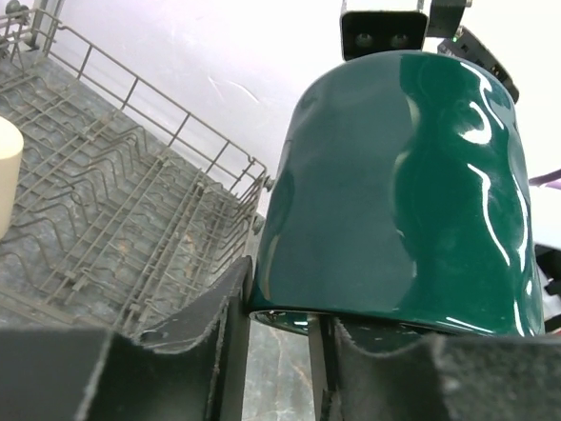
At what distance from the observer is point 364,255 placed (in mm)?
90

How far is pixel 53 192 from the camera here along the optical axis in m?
0.496

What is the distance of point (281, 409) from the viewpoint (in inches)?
19.84

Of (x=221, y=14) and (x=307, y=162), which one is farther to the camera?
(x=221, y=14)

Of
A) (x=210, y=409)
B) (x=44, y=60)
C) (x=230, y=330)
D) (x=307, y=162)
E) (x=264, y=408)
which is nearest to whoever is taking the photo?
(x=210, y=409)

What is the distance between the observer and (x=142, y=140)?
682 millimetres

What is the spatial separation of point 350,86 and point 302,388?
53.1 centimetres

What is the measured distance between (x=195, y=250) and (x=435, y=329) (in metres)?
0.533

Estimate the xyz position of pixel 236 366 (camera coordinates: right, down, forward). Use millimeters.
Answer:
(-12, 42, 99)

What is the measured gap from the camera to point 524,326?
9.1 cm

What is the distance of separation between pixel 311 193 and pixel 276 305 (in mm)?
32

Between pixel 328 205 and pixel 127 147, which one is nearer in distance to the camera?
pixel 328 205

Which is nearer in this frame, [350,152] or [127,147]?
[350,152]

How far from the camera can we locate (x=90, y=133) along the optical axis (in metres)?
0.608

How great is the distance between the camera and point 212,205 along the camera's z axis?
2.251ft

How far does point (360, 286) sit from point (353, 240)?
0.011 metres

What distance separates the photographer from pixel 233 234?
664 millimetres

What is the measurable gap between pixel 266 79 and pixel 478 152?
0.626 metres

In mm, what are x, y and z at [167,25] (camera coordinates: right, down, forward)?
(-198, -324, 656)

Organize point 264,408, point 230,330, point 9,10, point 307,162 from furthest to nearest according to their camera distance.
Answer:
point 9,10 > point 264,408 > point 307,162 > point 230,330

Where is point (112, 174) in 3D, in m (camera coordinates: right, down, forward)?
(-0.261, -0.056, 0.582)

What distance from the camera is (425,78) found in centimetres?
10.7

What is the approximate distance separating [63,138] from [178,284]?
0.935 feet
